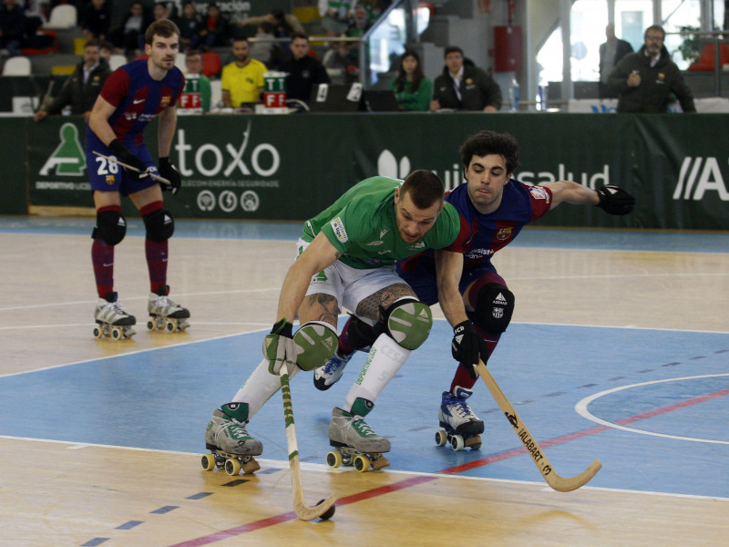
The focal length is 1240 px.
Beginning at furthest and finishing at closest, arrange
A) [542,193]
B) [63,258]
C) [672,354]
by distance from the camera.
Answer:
[63,258]
[672,354]
[542,193]

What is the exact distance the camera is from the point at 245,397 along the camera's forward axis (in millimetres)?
5531

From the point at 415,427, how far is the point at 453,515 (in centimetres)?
157

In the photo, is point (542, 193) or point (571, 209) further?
point (571, 209)

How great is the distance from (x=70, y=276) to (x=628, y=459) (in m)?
8.14

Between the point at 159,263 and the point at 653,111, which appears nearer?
the point at 159,263

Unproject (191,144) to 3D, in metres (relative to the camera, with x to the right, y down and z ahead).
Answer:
(-2.45, -1.83, 17.53)

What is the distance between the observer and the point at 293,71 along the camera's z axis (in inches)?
697

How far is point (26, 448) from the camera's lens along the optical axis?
19.3ft

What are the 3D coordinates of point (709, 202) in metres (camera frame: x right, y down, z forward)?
(4.22, -0.86, 15.21)

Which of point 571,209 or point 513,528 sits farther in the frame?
point 571,209

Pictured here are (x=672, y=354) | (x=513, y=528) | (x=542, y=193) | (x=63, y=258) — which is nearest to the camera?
(x=513, y=528)

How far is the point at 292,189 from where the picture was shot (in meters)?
17.3

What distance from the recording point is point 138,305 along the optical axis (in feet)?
35.1

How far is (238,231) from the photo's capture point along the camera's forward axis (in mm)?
16534

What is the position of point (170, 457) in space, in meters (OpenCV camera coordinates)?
(-0.90, 0.85, 5.73)

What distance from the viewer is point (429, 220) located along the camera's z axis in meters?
5.28

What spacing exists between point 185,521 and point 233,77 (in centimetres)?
1391

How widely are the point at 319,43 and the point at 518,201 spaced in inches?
541

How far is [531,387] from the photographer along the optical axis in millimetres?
7293

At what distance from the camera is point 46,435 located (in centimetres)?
619

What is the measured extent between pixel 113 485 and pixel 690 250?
9924 millimetres

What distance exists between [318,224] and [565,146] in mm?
10086
